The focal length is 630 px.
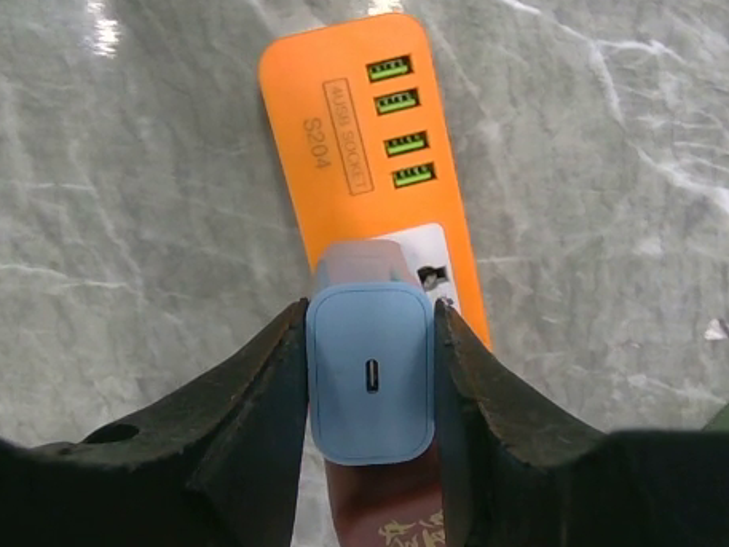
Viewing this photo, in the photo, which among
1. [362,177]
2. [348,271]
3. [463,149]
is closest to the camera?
[348,271]

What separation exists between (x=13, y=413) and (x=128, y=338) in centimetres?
4.9

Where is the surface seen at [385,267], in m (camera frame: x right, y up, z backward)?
(0.005, 0.002, -0.146)

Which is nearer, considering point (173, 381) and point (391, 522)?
point (391, 522)

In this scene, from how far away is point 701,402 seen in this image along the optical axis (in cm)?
24.8

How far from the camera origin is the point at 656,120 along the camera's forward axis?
0.702 ft

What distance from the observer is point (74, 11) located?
0.628ft

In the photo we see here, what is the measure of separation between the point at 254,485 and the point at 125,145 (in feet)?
0.500

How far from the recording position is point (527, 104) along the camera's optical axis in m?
0.209

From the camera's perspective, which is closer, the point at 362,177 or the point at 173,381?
the point at 362,177

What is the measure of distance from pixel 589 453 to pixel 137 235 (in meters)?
0.201

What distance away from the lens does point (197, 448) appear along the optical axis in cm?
6.9

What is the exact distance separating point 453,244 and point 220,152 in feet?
0.272

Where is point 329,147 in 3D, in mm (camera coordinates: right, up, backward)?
(-10, 35, -175)

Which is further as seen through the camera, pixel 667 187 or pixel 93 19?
pixel 667 187

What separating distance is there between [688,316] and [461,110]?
0.120 m

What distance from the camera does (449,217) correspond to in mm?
182

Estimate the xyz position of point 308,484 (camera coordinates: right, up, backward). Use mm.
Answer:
(-21, -80, -244)

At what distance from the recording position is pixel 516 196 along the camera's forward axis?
21.8 cm

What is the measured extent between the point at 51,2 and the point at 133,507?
188mm

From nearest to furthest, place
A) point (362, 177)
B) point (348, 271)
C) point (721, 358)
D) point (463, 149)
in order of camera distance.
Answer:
point (348, 271), point (362, 177), point (463, 149), point (721, 358)

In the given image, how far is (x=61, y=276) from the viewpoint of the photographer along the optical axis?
0.703 feet

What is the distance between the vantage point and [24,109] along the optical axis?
198mm
